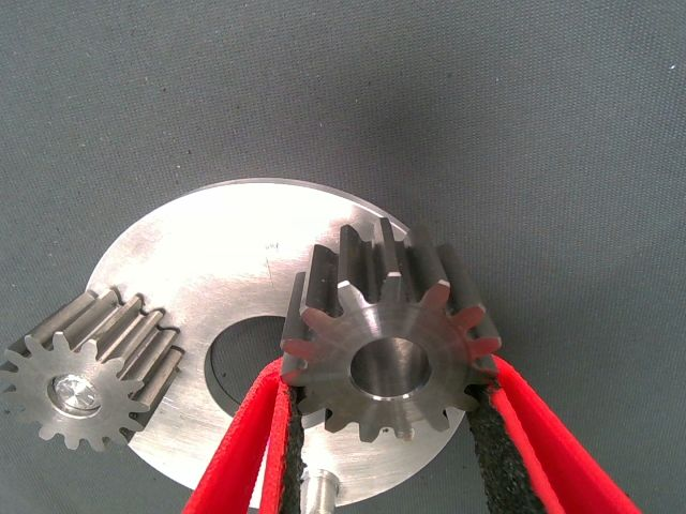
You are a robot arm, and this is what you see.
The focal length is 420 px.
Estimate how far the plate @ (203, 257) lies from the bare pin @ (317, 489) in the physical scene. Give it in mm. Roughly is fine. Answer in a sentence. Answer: The distance from the bare pin @ (317, 489) to the plate @ (203, 257) is 98 mm.
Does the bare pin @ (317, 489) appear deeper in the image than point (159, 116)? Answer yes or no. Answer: Yes.
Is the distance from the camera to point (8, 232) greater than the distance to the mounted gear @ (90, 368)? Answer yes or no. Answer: Yes.
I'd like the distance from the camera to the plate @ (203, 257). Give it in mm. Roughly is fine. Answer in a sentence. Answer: In camera coordinates, the plate @ (203, 257) has a depth of 126 mm.
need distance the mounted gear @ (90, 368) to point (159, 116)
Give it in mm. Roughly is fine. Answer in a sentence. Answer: The mounted gear @ (90, 368) and point (159, 116) sit about 73 mm from each other.
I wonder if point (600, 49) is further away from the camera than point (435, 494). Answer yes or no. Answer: No.
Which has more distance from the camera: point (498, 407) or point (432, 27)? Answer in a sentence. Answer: When point (432, 27) and point (498, 407) are compared by camera distance, the farther is point (432, 27).
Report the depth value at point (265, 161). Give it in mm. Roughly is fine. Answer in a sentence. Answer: Point (265, 161) lies at roughly 122 mm from the camera.
